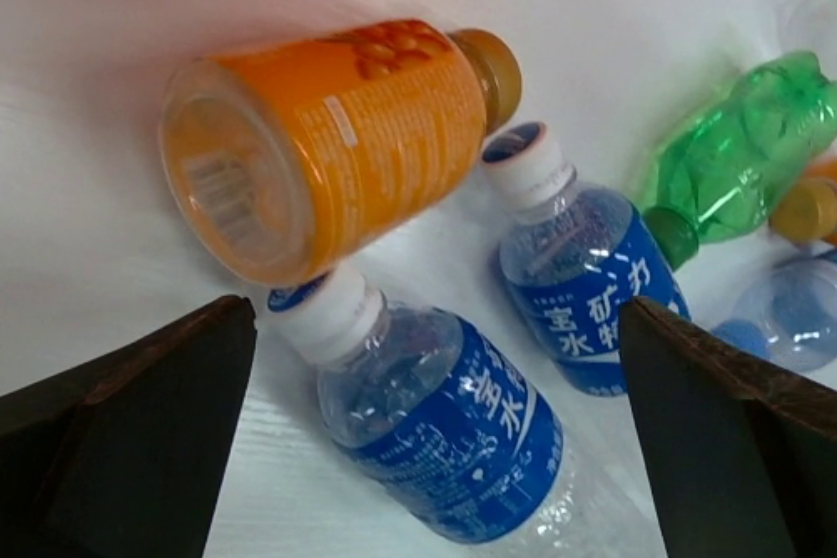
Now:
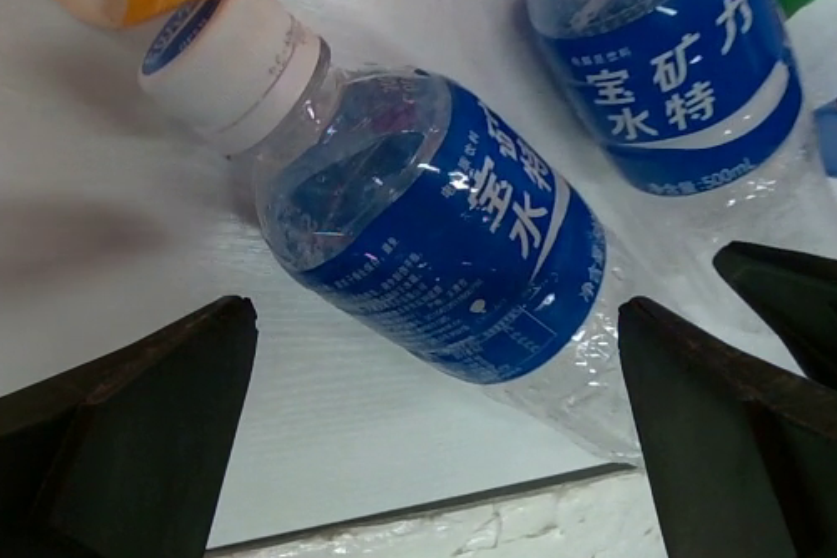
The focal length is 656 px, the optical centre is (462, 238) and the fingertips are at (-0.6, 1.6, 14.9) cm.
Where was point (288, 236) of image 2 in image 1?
[349, 422]
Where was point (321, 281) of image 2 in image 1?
[370, 455]
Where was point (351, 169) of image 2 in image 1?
[397, 376]
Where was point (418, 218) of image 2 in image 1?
[440, 409]
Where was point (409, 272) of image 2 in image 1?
[433, 448]
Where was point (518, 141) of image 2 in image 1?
[502, 357]
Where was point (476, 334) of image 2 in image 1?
[475, 497]
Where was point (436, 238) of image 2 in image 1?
[452, 423]
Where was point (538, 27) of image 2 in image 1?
[510, 278]
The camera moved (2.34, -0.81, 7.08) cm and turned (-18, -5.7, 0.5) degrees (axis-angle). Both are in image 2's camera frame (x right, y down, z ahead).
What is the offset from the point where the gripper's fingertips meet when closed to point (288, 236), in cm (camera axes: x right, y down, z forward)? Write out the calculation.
Same point in image 1: (349, 422)
Lens distortion: small
With the camera's turn undone = (349, 422) rotated by (18, 5.7, -0.5) degrees = (419, 211)
Shift in x = 419 - 288 = 131 px
Pixels from centre = 419 - 462 = -43 px
Depth = (focal length × move right - pixels from centre × move ahead) / shift = (656 × 2.34 - (-43) × 7.08) / 131 = (1535.04 - (-304.44)) / 131 = 1839.48 / 131 = 14.0 cm
Right of the camera = (x - centre x) × depth / focal length = (288 - 462) × 14.0 / 656 = -3.7 cm
Down from the camera = (y - centre y) × depth / focal length = (236 - 238) × 14.0 / 656 = 0.0 cm
From the fingertips = (right, down, depth) - fingertips = (-3.7, 0.0, 14.0) - (-0.6, 1.6, 14.9) = (-3.1, -1.6, -0.9) cm
Is that point where the fingertips would close? no
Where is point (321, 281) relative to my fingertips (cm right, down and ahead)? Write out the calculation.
Same point in image 1: (370, 455)
Lens distortion: small
With the camera's turn undone = (370, 455) rotated by (18, 5.7, -0.5) degrees = (440, 241)
Shift in x = 440 - 321 = 119 px
Pixels from centre = 440 - 462 = -22 px
Depth = (focal length × move right - pixels from centre × move ahead) / shift = (656 × 2.34 - (-22) × 7.08) / 119 = (1535.04 - (-155.76)) / 119 = 1690.8 / 119 = 14.2 cm
Right of the camera = (x - centre x) × depth / focal length = (321 - 462) × 14.2 / 656 = -3.1 cm
Down from the camera = (y - centre y) × depth / focal length = (281 - 238) × 14.2 / 656 = 0.9 cm
From the fingertips = (right, down, depth) - fingertips = (-3.1, 0.9, 14.2) - (-0.6, 1.6, 14.9) = (-2.5, -0.7, -0.7) cm
Is that point where the fingertips would close? maybe
